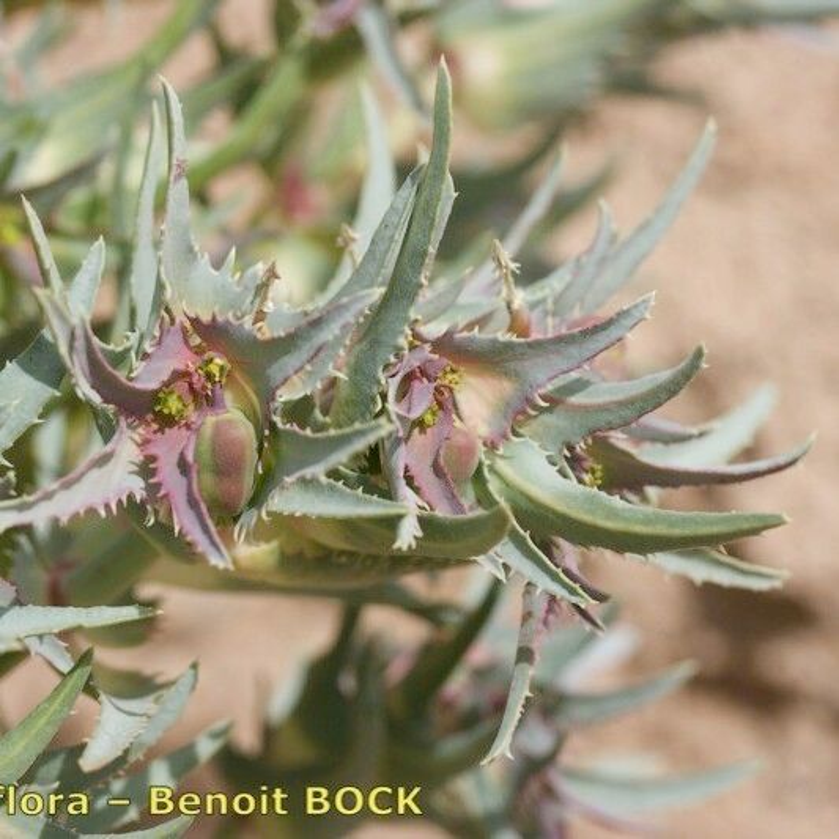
The breadth of the pink-tinged leaf @ (x=521, y=369) is about 0.004m.
From the lens, the seed capsule @ (x=225, y=463) is about 0.126m away.
Measured in 3D, the distance from the green leaf @ (x=403, y=277) to the pink-tinged leaf @ (x=521, y=369) is 0.009m.
The object referred to as the green leaf @ (x=403, y=277) is roughly 0.021m long.
End to end, the pink-tinged leaf @ (x=521, y=369) spans about 0.013m.
The z-distance from the camera to the green leaf @ (x=403, y=277) is 0.124m.
